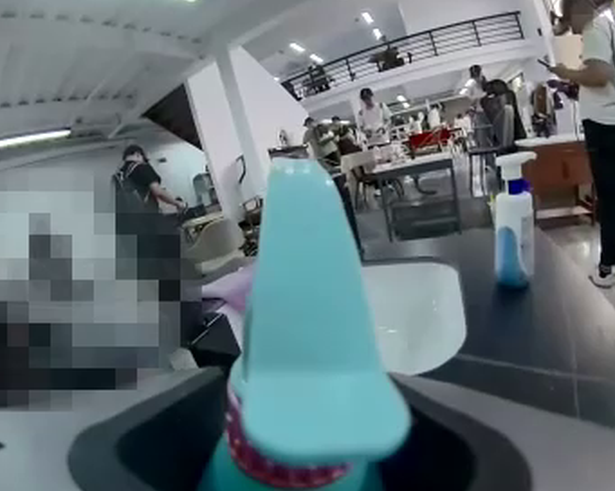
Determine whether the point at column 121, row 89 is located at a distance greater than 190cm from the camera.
yes

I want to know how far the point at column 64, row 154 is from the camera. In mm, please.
3721mm

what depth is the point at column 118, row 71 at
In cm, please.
267.9cm

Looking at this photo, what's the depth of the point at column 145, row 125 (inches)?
185.4in

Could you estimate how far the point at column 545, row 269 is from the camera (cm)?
34.2cm

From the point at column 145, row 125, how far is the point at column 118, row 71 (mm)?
2209mm

